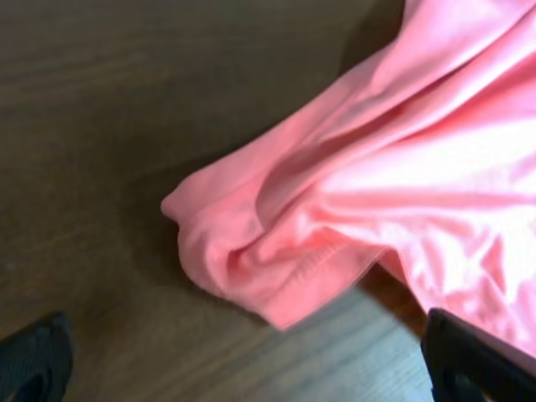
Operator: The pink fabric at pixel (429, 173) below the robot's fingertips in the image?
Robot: no
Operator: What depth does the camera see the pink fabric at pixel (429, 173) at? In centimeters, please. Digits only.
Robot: 21.6
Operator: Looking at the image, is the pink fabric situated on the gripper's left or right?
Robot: right
